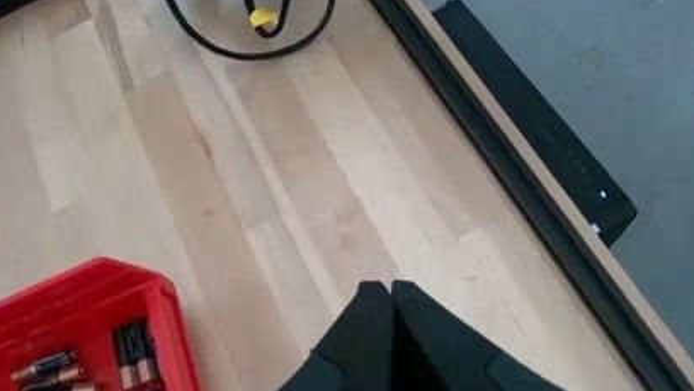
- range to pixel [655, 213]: 1.279 metres
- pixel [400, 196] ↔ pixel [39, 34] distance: 0.410 metres
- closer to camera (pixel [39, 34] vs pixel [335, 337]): pixel [335, 337]
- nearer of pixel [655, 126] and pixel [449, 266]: pixel [449, 266]
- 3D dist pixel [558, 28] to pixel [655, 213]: 0.560 metres
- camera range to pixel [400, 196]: 0.437 metres
